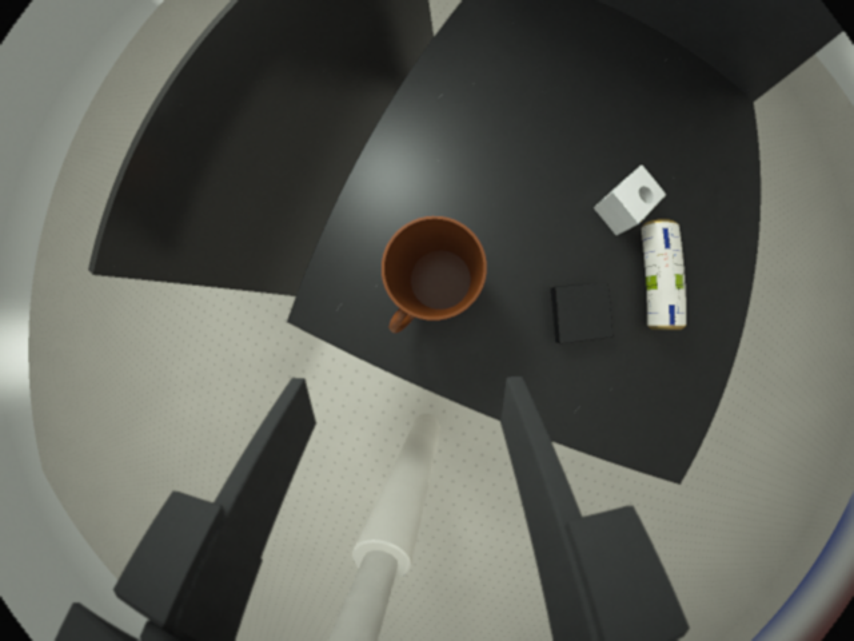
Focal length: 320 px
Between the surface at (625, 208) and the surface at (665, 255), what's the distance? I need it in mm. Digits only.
77
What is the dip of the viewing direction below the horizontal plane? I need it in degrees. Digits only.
84
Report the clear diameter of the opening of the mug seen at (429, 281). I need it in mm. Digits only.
88
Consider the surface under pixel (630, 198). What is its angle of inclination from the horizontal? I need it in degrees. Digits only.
1
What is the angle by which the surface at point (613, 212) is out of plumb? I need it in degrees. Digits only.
0
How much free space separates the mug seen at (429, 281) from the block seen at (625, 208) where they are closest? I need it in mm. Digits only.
178
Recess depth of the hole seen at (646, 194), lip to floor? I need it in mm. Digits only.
19
